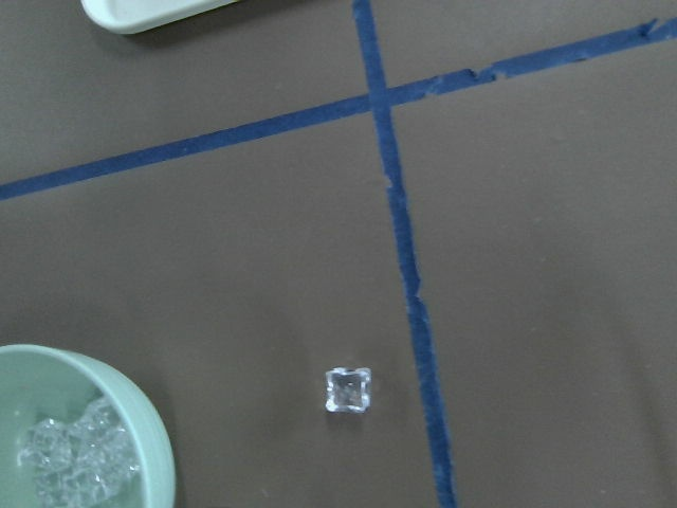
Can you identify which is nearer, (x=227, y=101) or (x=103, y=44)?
(x=227, y=101)

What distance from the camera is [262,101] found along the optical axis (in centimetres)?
27.5

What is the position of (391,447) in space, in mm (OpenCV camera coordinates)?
(25, 95, 238)

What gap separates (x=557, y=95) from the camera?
0.238 metres

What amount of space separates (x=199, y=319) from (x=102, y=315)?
0.062 m

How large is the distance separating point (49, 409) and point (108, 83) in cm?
19.5

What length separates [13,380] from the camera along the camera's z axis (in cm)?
25.4

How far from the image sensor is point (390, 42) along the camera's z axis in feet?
0.856

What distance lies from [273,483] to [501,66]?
0.241 meters

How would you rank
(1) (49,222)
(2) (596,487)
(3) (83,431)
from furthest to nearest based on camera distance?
(1) (49,222), (3) (83,431), (2) (596,487)

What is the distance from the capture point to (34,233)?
30.2 cm

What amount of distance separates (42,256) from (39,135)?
7.8 centimetres

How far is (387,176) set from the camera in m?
0.253

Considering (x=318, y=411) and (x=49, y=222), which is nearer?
(x=318, y=411)

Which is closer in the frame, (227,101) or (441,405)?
(441,405)

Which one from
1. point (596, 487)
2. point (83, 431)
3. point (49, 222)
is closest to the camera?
point (596, 487)

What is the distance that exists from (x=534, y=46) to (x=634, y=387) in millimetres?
169

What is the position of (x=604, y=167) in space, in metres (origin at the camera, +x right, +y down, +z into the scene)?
(0.124, -0.040, 0.230)

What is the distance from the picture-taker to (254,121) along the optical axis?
0.901 ft

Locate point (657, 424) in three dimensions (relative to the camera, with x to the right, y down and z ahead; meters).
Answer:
(0.139, 0.076, 0.214)

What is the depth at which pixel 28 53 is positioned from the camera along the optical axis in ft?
1.045

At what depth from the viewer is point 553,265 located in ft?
0.756
